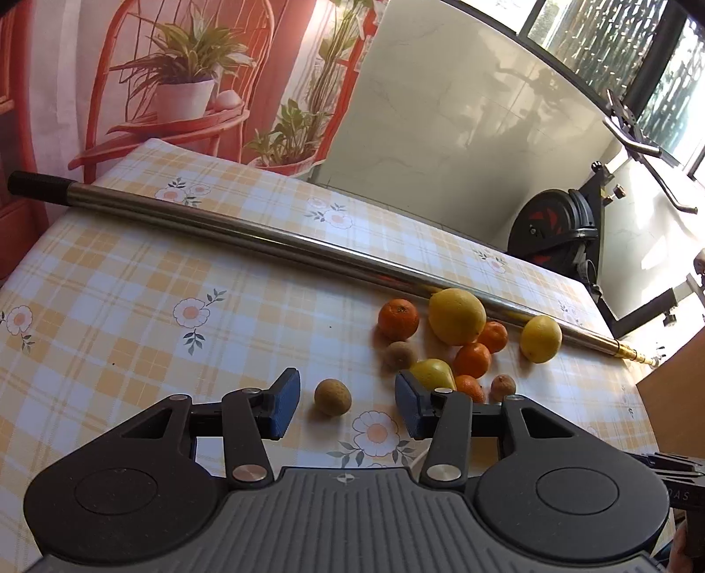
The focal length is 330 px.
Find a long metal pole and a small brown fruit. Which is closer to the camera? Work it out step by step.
Long metal pole: at (258, 237), depth ~ 31.1 cm
Small brown fruit: at (331, 396), depth ~ 22.5 cm
Depths: 22.5 < 31.1
Closer to the camera: small brown fruit
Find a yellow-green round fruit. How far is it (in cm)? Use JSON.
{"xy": [542, 337], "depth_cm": 33.8}
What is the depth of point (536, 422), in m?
0.078
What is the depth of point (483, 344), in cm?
33.5
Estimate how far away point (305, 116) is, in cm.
89.5
